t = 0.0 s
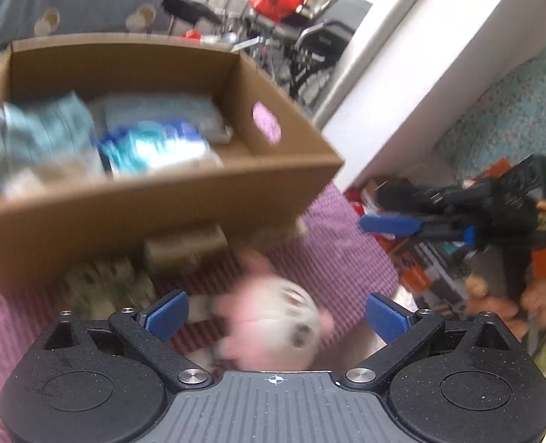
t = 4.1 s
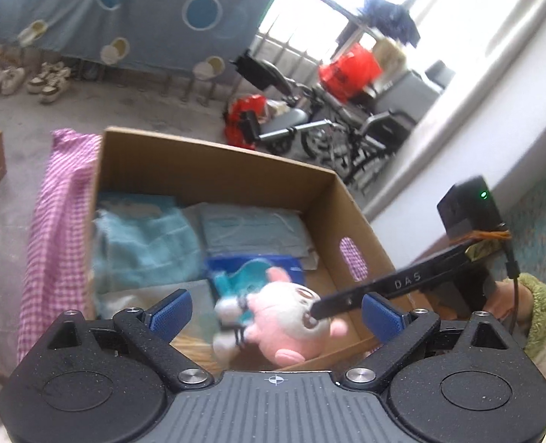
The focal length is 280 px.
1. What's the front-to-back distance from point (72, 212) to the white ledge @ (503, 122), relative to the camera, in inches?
Approximately 17.8 inches.
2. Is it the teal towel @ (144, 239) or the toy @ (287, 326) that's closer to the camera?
The toy.
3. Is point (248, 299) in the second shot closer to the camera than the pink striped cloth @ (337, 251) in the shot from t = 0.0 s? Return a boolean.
True
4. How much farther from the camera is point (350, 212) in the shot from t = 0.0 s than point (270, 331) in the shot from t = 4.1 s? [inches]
8.9 inches.
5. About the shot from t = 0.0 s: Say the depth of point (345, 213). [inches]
Approximately 17.1 inches.
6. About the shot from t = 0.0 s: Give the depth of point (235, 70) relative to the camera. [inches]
Approximately 15.6 inches.
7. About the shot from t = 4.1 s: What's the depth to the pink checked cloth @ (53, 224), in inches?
Approximately 9.3 inches.
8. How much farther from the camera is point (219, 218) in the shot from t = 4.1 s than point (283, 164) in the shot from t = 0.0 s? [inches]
5.8 inches.
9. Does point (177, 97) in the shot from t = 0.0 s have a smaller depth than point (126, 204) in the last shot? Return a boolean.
False
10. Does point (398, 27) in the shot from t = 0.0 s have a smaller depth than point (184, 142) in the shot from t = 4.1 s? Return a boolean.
False
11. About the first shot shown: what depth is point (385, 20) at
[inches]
Approximately 32.2 inches.
